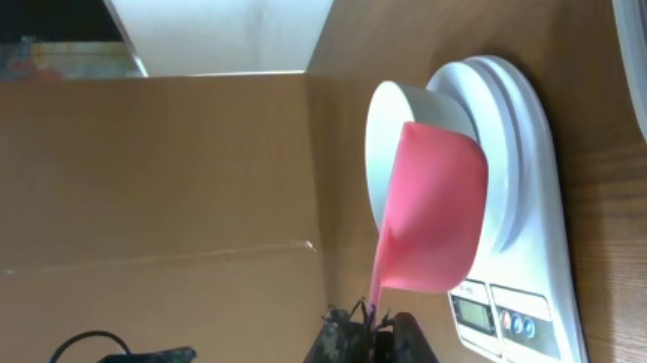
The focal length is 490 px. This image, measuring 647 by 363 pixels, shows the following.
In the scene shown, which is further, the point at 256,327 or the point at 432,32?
the point at 256,327

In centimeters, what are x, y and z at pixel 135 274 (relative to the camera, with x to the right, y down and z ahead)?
(-39.4, 19.5, 109.1)

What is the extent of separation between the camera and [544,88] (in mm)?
289

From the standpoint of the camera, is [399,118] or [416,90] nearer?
[416,90]

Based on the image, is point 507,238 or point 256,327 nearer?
point 507,238

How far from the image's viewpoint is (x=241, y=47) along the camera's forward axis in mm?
1025

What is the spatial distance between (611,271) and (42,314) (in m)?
1.107

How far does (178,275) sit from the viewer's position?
110.0 cm

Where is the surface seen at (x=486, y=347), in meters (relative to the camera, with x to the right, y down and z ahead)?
(0.124, 0.126, 0.362)

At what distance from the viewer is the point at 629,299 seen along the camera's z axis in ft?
0.771

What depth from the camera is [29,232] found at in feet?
3.544

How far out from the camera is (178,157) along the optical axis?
1130 mm

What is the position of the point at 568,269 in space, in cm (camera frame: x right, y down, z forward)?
(14.3, 5.2, 26.9)

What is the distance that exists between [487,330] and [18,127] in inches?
43.09

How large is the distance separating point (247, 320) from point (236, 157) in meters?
0.364

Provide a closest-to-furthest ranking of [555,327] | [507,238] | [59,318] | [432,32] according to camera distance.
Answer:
[555,327] < [507,238] < [432,32] < [59,318]

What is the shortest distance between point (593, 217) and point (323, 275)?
0.911 metres

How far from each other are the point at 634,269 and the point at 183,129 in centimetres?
103.8

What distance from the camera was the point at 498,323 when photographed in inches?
13.21

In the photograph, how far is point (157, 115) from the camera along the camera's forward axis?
1138mm

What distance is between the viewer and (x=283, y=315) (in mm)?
1116

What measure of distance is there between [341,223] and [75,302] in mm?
592

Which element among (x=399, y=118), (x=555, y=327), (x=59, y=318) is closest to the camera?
(x=555, y=327)
